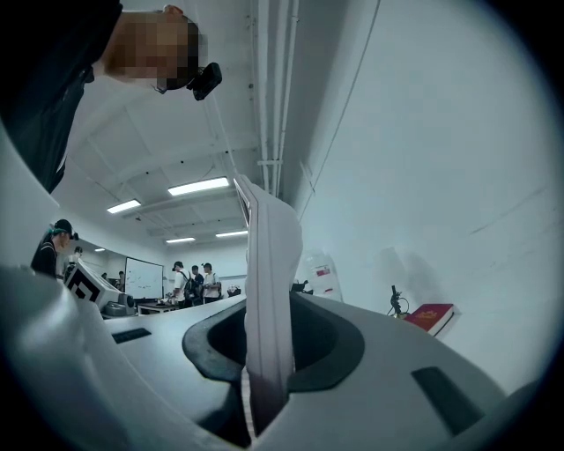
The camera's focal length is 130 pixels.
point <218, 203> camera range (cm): 373
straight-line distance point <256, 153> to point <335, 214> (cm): 228
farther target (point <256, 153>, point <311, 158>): point <256, 153>
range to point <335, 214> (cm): 127
